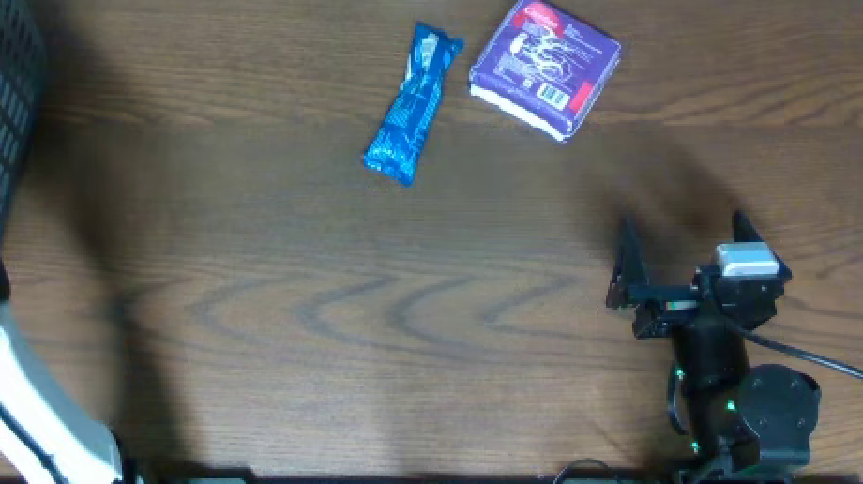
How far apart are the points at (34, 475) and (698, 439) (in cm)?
50.7
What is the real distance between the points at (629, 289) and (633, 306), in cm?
3.8
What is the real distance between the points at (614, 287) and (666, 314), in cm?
6.8
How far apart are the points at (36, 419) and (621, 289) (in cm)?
46.2
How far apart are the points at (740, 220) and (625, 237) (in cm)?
10.3
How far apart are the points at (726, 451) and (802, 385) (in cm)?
8.2
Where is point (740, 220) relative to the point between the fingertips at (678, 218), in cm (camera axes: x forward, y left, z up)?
-1.5, -4.9, -0.1
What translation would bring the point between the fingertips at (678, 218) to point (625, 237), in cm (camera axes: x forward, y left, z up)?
-2.1, 5.3, -1.5
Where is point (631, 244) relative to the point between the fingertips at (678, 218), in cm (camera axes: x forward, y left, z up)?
-3.0, 5.1, -2.1
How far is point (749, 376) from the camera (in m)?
0.60
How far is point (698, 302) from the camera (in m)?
0.69
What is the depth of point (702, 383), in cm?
67.9
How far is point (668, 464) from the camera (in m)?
0.72
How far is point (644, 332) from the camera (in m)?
0.73
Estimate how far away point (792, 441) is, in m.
0.58
